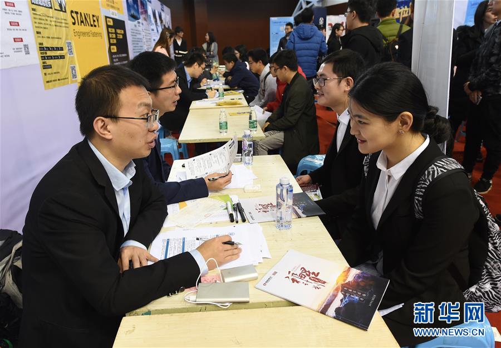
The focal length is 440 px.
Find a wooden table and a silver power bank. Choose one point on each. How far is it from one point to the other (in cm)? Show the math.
Wooden table: pixel (249, 329), depth: about 93.0 cm
Silver power bank: pixel (222, 292), depth: about 101.6 cm
Difference across the image: about 8.2 cm
Depth difference = 101.6 - 93.0 = 8.6 cm
Total distance = sqrt(difference across the image^2 + depth difference^2) = sqrt(8.2^2 + 8.6^2) = 11.9 cm
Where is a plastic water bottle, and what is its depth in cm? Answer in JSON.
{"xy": [284, 204], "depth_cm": 132.1}
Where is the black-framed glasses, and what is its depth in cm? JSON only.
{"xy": [147, 118], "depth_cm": 120.8}
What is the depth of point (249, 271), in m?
1.088
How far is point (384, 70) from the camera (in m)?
1.172
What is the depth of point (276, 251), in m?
1.185
